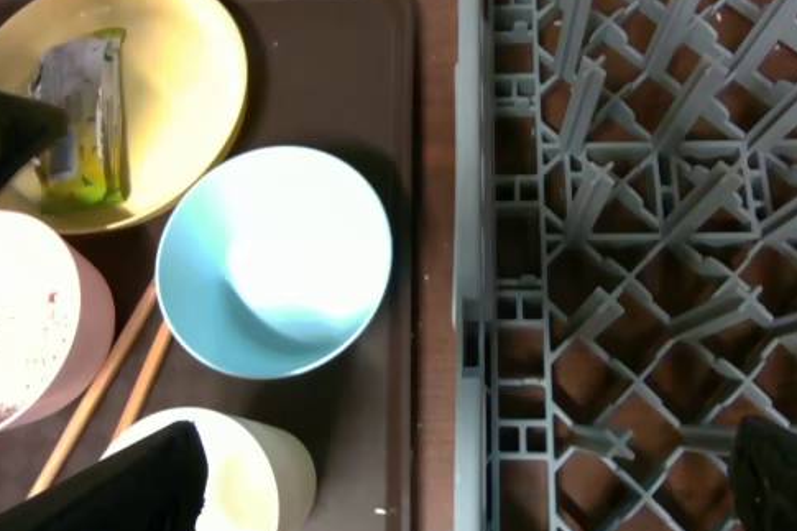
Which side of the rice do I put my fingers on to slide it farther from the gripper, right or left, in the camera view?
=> Right
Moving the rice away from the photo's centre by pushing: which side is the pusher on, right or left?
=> Right
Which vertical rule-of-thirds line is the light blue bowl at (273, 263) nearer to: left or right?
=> Left
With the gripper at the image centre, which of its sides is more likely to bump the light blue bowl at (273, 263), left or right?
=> Left
